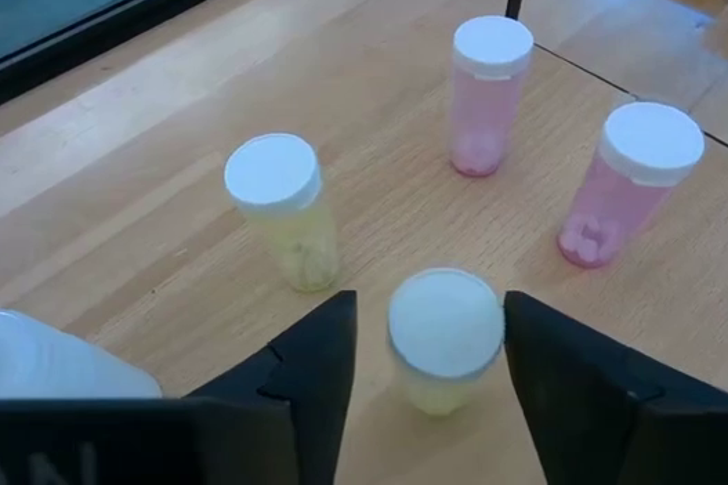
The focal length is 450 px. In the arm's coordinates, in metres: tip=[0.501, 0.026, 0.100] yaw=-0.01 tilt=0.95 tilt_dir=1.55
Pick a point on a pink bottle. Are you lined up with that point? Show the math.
Pink bottle: at (649, 152)
Spot straight below the gripper: (429, 317)
Error right in the image ≈ 0.063 m
Error up in the image ≈ 0.044 m
Image right, in the arm's axes = (cos(yaw), sin(yaw)) = (cos(-0.01), sin(-0.01)) = (1.000, -0.010)
Image up, in the arm's axes = (-sin(yaw), cos(yaw)) = (0.010, 1.000)
Move = error right × image right + error up × image up = 0.063 × (1.000, -0.010) + 0.044 × (0.010, 1.000) = (0.063, 0.043) m
Goal = tip + move = (0.501, 0.026) + (0.063, 0.043) = (0.564, 0.069) m
Distance to move = √(0.063² + 0.043²) = 0.076 m
Lined up (within 0.02 m)? 0.076 ≥ 0.02, so no
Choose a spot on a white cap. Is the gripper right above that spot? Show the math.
White cap: at (492, 37)
Spot straight below the gripper: (429, 317)
Error right in the image ≈ 0.026 m
Error up in the image ≈ 0.096 m
Image right, in the arm's axes = (cos(yaw), sin(yaw)) = (cos(-0.01), sin(-0.01)) = (1.000, -0.010)
Image up, in the arm's axes = (-sin(yaw), cos(yaw)) = (0.010, 1.000)
Move = error right × image right + error up × image up = 0.026 × (1.000, -0.010) + 0.096 × (0.010, 1.000) = (0.027, 0.096) m
Goal = tip + move = (0.501, 0.026) + (0.027, 0.096) = (0.528, 0.122) m
Distance to move = √(0.027² + 0.096²) = 0.100 m
Lined up (within 0.02 m)? 0.100 ≥ 0.02, so no
